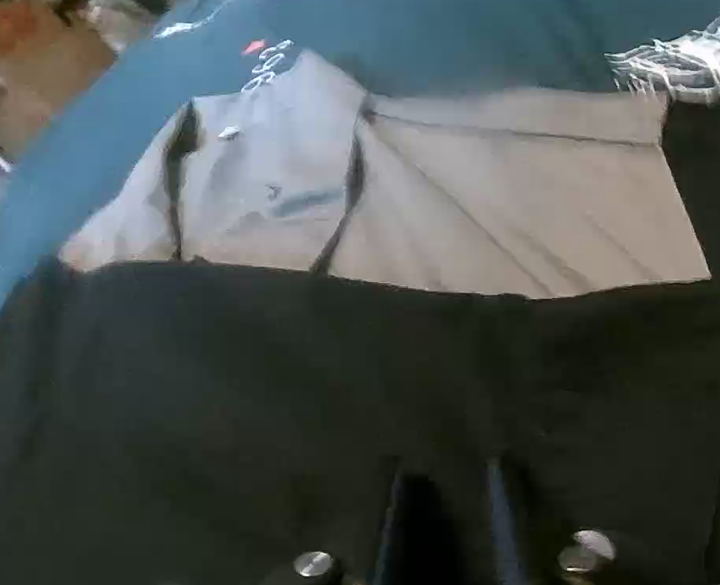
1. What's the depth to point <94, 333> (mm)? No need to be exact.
~213 millimeters
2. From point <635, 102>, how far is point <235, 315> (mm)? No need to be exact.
~165 millimeters
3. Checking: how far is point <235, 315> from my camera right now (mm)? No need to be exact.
~174 millimeters
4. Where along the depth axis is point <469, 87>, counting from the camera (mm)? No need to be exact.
~194 millimeters
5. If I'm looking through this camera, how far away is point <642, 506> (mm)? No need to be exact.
~86 millimeters
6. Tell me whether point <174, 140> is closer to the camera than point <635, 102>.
nope
